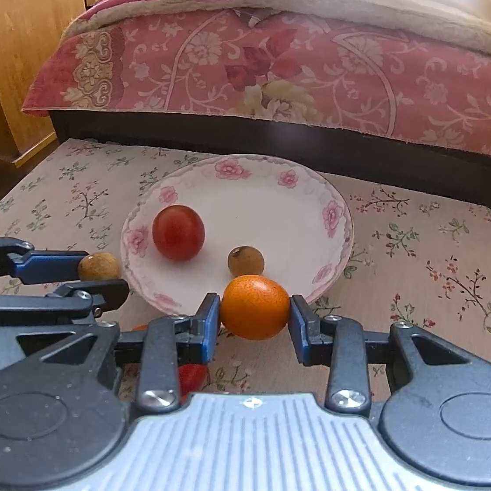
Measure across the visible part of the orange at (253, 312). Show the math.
Physical size ≈ 2.7 cm
Endpoints: (247, 339), (263, 276)
Size in pixels = √((263 - 247)² + (339 - 276)²) = 65 px
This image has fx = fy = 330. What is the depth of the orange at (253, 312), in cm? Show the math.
Distance from the camera = focal length · physical size / size in pixels = 330 · 2.7 / 65 = 13.7 cm
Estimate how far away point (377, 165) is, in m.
0.308
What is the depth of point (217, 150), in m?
0.365
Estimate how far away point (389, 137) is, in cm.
28.4
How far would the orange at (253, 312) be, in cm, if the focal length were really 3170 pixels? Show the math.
Distance from the camera = focal length · physical size / size in pixels = 3170 · 2.7 / 65 = 131.7 cm
